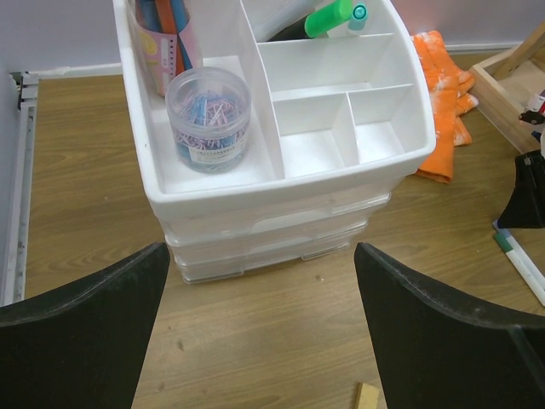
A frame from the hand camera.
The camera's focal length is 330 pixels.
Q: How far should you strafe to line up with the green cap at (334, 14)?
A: 2.0 in right, approximately.
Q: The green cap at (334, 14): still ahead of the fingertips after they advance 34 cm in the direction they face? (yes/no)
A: no
